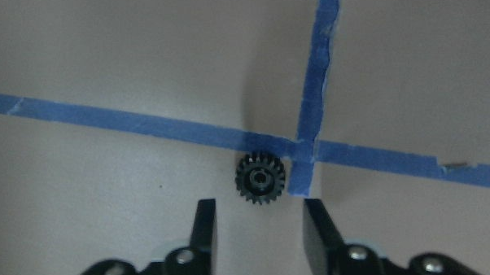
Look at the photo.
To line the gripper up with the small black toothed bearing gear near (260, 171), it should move 0.0 inches to the right and 0.8 inches up.
